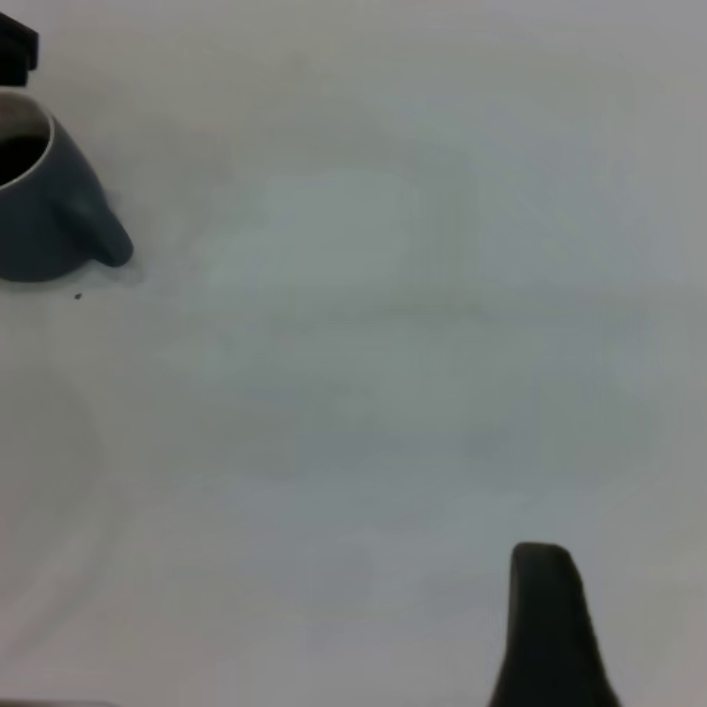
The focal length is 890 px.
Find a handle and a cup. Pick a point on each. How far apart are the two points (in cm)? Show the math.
Handle: pixel (84, 217), depth ≈ 48.1 cm
Cup: pixel (28, 229), depth ≈ 47.6 cm
Difference across the image ≈ 2.9 cm
Depth difference = 48.1 - 47.6 = 0.5 cm
Distance = √(difference across the image² + depth difference²) = √(2.9² + 0.5²) = 2.9 cm
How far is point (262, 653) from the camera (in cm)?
41.5
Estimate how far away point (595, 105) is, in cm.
57.3
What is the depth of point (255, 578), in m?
0.43
